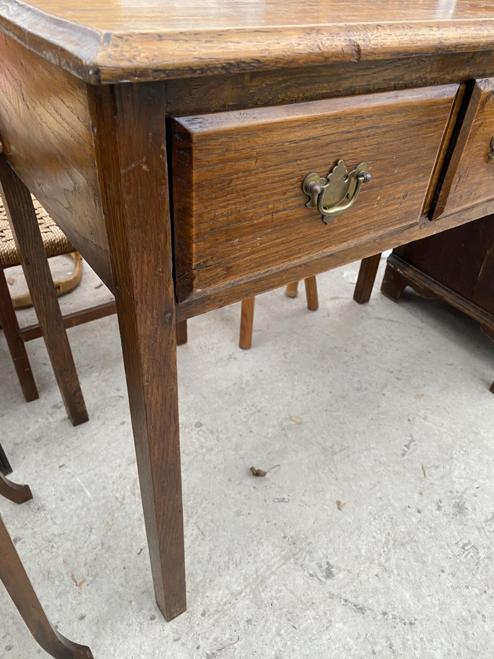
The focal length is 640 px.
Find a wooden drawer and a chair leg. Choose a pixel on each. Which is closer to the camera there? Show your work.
Wooden drawer: at (272, 171), depth ≈ 66.7 cm
Chair leg: at (246, 323), depth ≈ 158.5 cm
Depths: 66.7 < 158.5
Answer: wooden drawer
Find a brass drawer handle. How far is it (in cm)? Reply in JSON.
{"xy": [335, 189], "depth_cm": 73.3}
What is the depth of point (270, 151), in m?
0.650
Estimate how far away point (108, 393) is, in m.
1.472
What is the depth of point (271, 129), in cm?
63.8
